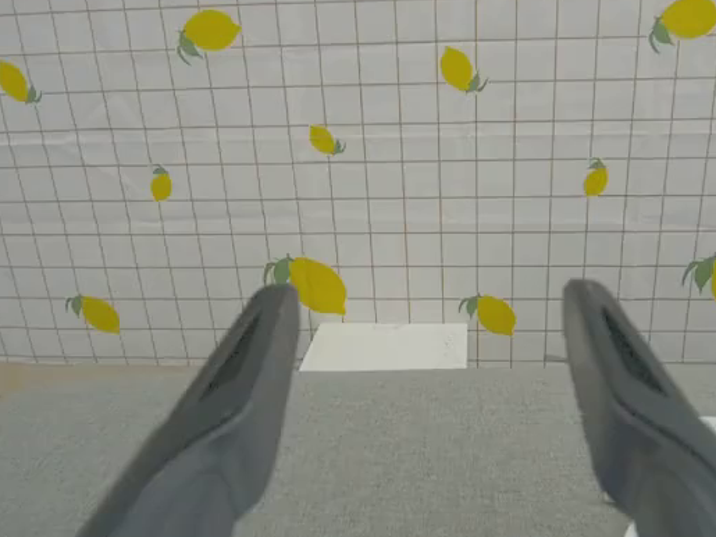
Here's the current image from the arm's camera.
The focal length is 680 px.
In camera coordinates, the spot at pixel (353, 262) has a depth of 957 millimeters.
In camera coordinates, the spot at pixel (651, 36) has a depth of 786 millimeters.
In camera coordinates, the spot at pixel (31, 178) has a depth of 973 millimeters.
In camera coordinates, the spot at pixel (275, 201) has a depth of 937 millimeters.
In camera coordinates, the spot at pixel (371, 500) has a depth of 338 millimeters.
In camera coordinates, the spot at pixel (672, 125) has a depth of 822 millimeters.
